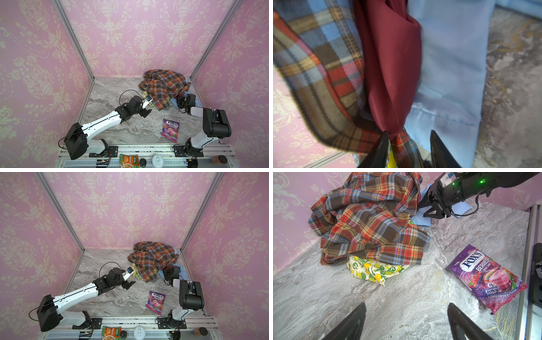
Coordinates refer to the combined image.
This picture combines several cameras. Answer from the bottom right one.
1. Q: lateral offset of the yellow lemon-print cloth at [372, 269] from the end effector's fingertips. Give it in millimeters. Count left as positive.
97
2. Project the fingertip-to-yellow lemon-print cloth at [372, 269] vector onto the approach axis: how long is it (millimeters)?
166
